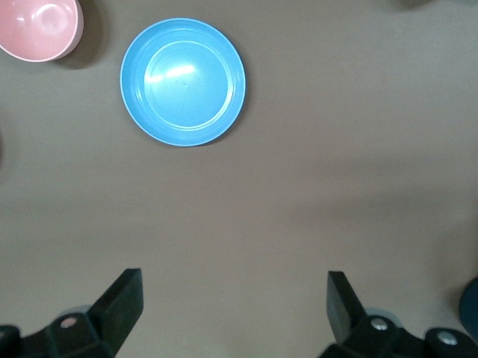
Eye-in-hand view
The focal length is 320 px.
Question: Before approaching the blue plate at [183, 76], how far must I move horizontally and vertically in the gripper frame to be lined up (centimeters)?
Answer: 11 centimeters to the left; 16 centimeters up

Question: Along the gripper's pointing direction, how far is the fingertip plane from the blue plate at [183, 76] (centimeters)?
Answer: about 37 centimeters

